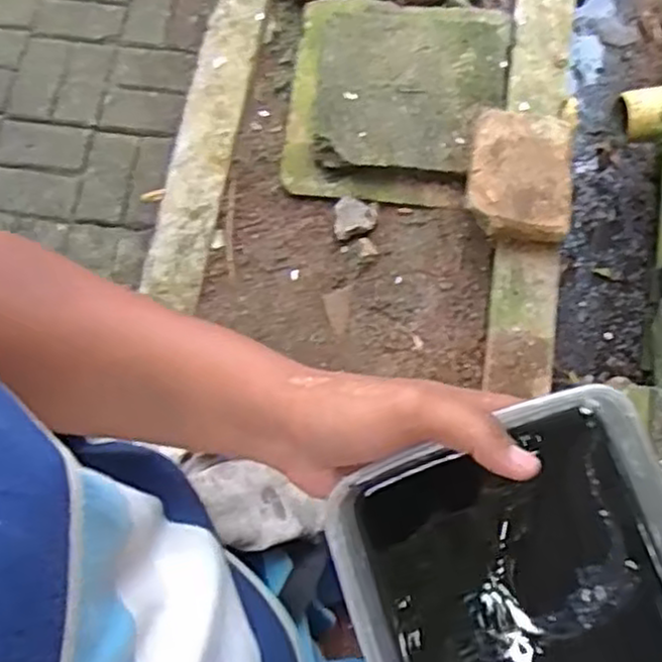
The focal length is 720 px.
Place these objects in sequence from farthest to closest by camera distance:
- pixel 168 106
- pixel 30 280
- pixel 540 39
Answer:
pixel 168 106, pixel 540 39, pixel 30 280

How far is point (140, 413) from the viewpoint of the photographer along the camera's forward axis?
40.2 cm

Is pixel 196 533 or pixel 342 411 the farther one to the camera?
pixel 196 533

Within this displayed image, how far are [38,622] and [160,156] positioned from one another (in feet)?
4.92

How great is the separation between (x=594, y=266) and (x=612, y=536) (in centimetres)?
149.7

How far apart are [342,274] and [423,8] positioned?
0.64 metres

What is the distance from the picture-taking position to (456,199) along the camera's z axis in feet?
4.84

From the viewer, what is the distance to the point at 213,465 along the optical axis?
0.55m

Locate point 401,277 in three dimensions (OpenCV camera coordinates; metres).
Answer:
(0.151, -0.116, 1.490)

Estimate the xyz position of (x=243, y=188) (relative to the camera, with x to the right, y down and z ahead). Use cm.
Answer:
(-17.1, -30.5, 154.9)

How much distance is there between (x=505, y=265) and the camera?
143.2cm

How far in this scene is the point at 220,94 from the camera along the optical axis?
5.175 ft

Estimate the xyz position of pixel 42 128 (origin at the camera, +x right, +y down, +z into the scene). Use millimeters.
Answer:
(-604, -448, 1677)

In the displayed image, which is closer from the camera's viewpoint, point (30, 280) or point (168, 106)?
point (30, 280)

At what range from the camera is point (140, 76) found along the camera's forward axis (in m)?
1.68

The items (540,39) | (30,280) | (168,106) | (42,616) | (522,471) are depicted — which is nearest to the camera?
(42,616)

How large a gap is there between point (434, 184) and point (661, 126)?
1.768 feet

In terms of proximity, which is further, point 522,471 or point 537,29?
point 537,29

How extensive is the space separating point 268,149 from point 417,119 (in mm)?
318

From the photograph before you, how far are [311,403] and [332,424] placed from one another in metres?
0.02

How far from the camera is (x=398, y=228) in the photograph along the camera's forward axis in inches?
59.19

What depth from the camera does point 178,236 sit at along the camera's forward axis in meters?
1.55

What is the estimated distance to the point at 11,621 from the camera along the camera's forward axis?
247 mm
